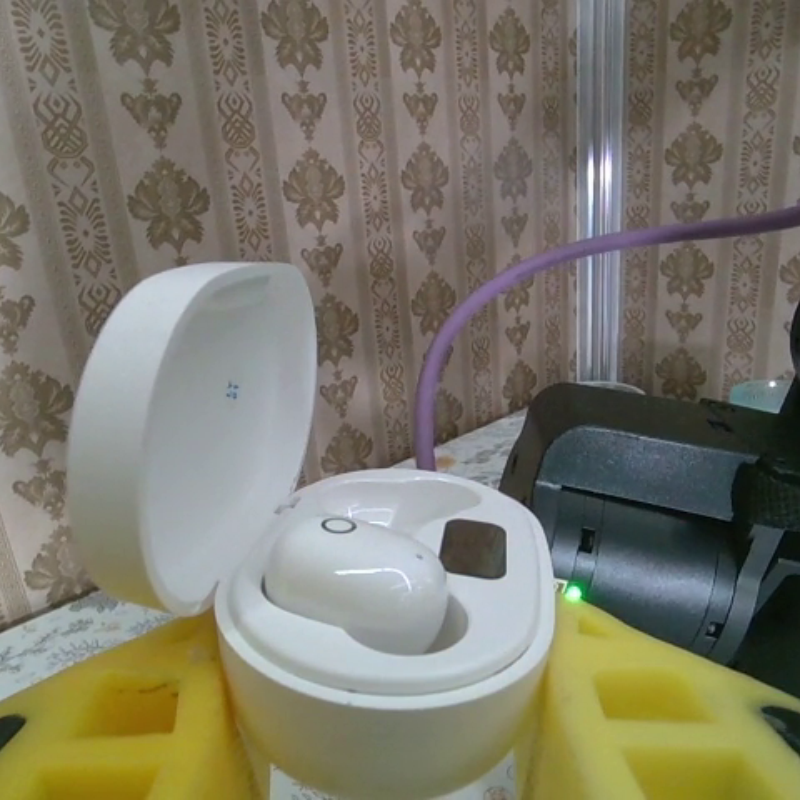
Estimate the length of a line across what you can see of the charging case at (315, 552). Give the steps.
Physical size ≈ 5.9 cm
Endpoints: (101, 329), (507, 752)
Size in pixels = sqrt((507 - 101)^2 + (752 - 329)^2) = 586 px
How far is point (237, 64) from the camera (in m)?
0.537
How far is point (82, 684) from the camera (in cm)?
6.7
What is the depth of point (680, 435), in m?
0.160
